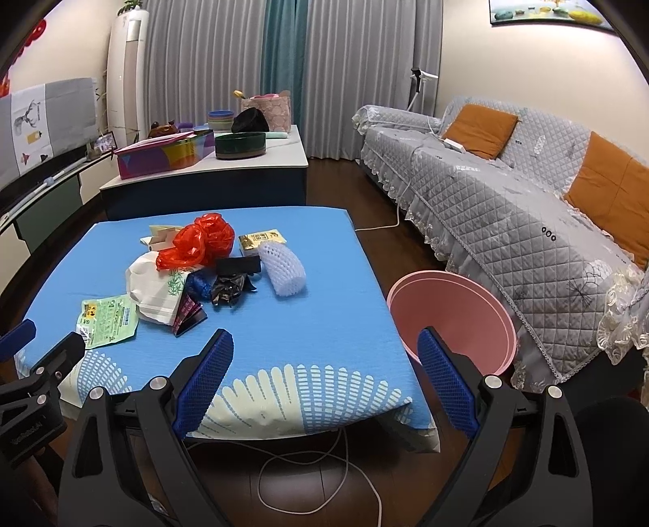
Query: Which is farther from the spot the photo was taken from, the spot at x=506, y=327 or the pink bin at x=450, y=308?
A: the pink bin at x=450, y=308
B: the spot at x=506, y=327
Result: A: the pink bin at x=450, y=308
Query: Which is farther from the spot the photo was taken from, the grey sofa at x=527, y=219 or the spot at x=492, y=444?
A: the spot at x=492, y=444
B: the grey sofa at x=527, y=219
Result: B: the grey sofa at x=527, y=219
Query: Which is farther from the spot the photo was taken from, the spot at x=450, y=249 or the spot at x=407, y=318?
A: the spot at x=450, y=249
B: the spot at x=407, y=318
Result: A: the spot at x=450, y=249
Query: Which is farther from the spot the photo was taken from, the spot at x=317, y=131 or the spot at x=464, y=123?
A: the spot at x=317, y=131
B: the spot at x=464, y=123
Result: A: the spot at x=317, y=131
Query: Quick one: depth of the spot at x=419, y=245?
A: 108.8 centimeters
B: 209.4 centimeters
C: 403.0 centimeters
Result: A: 108.8 centimeters
